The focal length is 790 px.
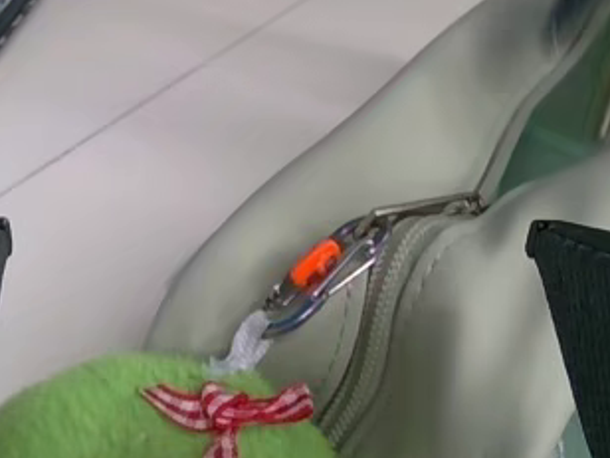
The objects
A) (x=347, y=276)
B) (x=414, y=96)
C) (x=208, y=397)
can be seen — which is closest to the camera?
(x=208, y=397)

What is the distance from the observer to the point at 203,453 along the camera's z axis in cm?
11.9

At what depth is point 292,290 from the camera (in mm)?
148

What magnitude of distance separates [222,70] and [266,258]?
0.358 metres

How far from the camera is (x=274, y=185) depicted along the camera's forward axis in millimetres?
166

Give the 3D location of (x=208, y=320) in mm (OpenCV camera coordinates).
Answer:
(-18, 17, 144)

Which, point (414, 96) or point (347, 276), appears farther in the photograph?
point (414, 96)

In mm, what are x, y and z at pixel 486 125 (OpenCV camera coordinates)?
(44, -26, 198)

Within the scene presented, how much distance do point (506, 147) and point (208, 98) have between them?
0.296 m

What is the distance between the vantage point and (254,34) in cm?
53.6

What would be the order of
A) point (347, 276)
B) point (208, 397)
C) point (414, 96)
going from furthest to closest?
point (414, 96), point (347, 276), point (208, 397)

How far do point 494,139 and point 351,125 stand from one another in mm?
39

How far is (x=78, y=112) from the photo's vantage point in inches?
17.31

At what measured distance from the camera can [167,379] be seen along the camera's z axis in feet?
0.416

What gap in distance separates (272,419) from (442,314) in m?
0.035

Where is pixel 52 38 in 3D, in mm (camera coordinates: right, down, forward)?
(-168, -128, 503)

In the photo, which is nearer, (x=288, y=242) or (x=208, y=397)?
(x=208, y=397)

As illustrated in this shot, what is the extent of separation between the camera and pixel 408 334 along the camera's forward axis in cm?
14.1

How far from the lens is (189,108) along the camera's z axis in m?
0.456

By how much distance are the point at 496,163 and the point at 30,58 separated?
375mm

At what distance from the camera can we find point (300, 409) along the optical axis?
12.9 cm

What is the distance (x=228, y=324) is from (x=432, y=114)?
0.079 meters

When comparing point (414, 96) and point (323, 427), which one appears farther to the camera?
point (414, 96)
